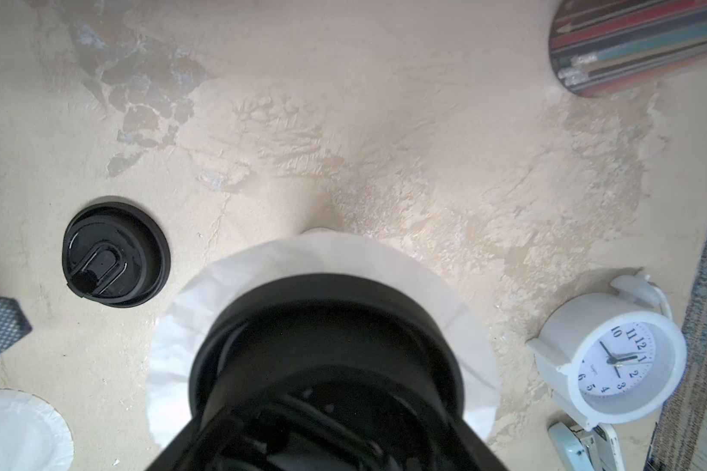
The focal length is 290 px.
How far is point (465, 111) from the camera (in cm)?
24.6
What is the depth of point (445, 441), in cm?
6.8
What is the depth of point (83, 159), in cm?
24.8
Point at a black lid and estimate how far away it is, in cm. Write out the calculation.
Pixel: (114, 251)
Endpoints: (116, 202), (116, 306)
Size in pixels = 306 − 202 = 104 px
Physical size ≈ 8.6 cm
Distance = focal length × physical size ÷ size in pixels = 290 × 8.6 ÷ 104 = 24.0 cm
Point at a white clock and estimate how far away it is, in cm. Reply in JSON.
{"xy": [607, 347], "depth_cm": 26.5}
